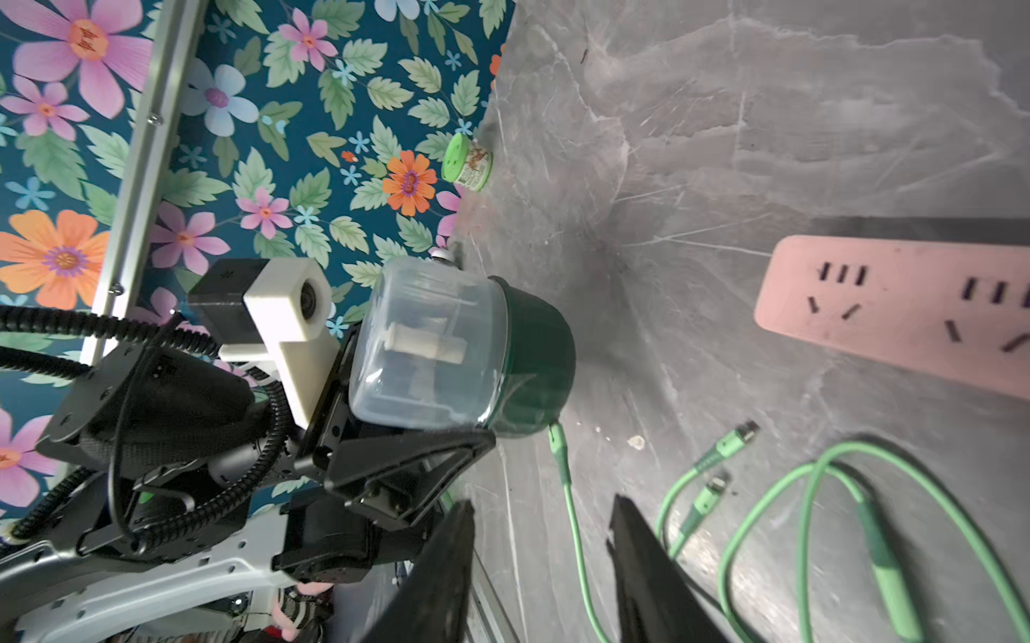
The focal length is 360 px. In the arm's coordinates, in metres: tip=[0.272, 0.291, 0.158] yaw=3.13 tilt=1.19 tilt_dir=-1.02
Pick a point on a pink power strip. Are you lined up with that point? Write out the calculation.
Pink power strip: pixel (924, 306)
Spot straight below the gripper: (775, 509)
Gap right in the image ≈ 0.077 m
Gap up in the image ≈ 0.064 m
Image right, in the arm's axes = (cos(yaw), sin(yaw)) = (cos(3.13), sin(3.13)) = (-1.000, 0.012)
Image up, in the arm's axes = (-sin(yaw), cos(yaw)) = (-0.012, -1.000)
Move = gap right * image right + gap up * image up = 0.077 * (-1.000, 0.012) + 0.064 * (-0.012, -1.000) = (-0.078, -0.063) m
Target = tip + move = (0.272, 0.291) + (-0.078, -0.063) = (0.194, 0.228) m
Distance to move = sqrt((-0.078)^2 + (-0.063)^2) = 0.100 m
Lined up (within 0.02 m)? 0.100 >= 0.02, so no
